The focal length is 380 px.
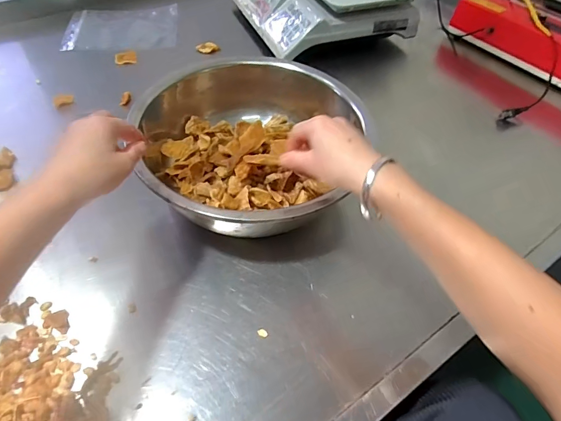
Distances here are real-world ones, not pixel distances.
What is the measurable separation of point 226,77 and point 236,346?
44.7cm

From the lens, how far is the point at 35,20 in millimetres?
895

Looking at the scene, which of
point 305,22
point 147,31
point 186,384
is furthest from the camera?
point 147,31

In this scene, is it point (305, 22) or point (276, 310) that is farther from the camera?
point (305, 22)

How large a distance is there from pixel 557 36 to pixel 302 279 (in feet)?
2.419

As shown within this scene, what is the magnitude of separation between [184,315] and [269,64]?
422 mm

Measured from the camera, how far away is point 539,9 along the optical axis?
87.8 cm

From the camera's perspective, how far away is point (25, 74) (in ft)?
2.497

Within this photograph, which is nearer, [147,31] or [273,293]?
[273,293]

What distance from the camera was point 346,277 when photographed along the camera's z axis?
51.9cm

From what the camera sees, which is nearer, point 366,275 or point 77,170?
point 77,170

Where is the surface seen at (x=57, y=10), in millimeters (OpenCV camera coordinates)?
(-579, -519, 933)

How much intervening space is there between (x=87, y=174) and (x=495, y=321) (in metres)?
0.351

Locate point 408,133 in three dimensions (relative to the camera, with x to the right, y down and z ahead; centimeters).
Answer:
(34.3, -20.9, 105.2)

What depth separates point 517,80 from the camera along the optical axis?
0.859 meters

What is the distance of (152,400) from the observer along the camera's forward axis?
0.406m

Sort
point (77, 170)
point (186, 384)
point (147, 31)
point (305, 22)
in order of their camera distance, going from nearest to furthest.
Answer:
1. point (77, 170)
2. point (186, 384)
3. point (305, 22)
4. point (147, 31)

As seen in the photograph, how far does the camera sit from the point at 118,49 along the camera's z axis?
0.844m

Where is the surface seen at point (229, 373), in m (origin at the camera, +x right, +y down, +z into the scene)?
(-0.059, 0.184, 0.432)

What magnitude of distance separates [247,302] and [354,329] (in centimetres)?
13.6

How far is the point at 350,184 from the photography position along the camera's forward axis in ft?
1.181

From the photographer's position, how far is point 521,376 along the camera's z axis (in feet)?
1.011

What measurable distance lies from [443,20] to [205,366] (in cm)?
102.4
